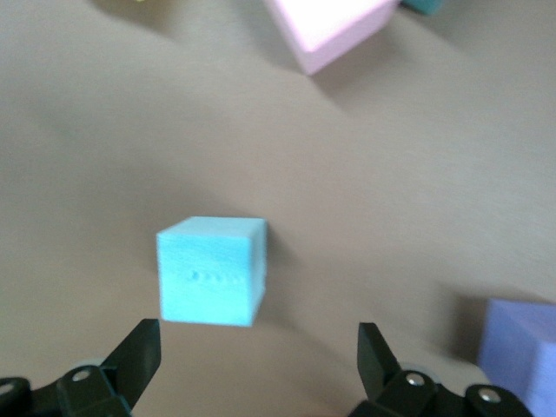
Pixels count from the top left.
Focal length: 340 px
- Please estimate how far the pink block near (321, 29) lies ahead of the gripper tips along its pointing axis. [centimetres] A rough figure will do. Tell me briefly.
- About 3 centimeters, forward only.
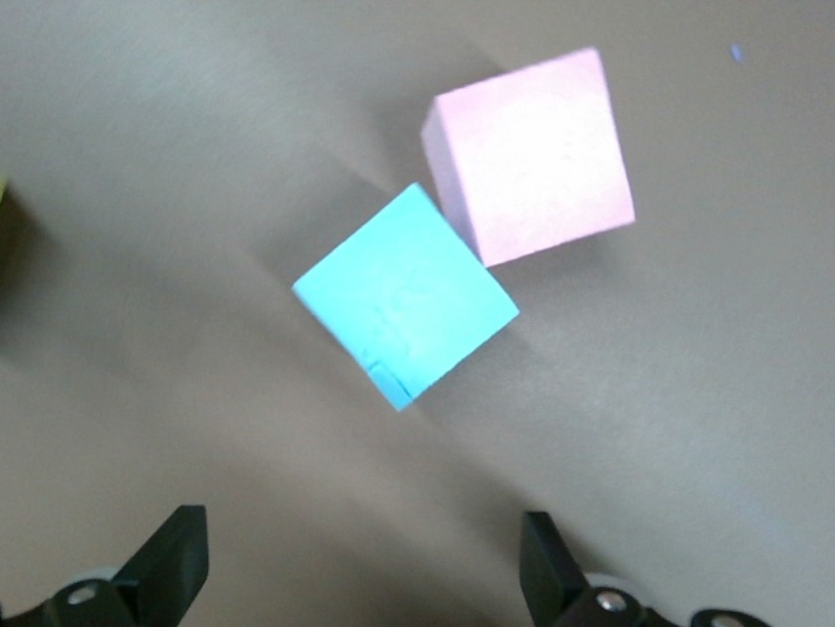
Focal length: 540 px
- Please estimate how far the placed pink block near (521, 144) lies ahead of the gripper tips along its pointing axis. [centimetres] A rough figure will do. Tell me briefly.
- About 4 centimeters, forward only.
